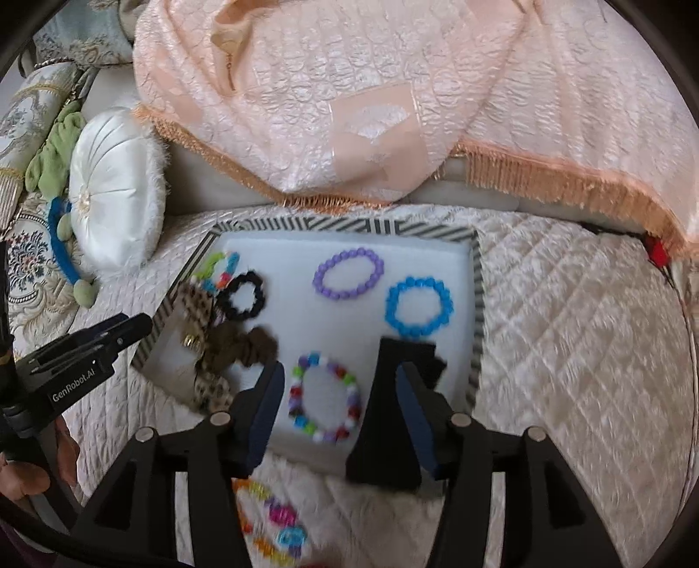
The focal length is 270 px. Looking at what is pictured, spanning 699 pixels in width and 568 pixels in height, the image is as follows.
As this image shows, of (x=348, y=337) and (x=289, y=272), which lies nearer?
(x=348, y=337)

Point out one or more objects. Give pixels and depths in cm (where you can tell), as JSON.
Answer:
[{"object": "brown scrunchie", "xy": [245, 344], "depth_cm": 22.5}, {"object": "blue bracelet", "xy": [419, 306]}, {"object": "purple bracelet", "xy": [348, 279]}, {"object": "multicoloured bead bracelet", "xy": [325, 400]}]

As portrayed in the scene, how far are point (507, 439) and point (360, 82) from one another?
31.5 centimetres

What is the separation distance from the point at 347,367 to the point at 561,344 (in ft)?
0.637

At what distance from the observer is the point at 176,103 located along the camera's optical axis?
10.91 inches

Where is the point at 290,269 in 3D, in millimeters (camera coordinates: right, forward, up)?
(-53, 292, 32)

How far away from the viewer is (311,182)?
288mm

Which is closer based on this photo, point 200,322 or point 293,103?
point 200,322

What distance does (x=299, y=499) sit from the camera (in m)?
0.161

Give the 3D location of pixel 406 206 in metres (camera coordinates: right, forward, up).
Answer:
(0.088, 0.322, 0.118)

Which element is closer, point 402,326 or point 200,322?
point 402,326

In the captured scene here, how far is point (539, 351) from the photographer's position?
17.7 centimetres

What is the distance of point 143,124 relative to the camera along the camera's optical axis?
294 millimetres

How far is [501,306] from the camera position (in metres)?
0.211

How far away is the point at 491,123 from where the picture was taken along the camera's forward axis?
190 millimetres

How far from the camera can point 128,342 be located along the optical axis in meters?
0.149

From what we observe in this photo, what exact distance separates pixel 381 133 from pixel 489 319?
205 mm

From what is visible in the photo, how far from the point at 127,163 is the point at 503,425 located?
0.590 metres
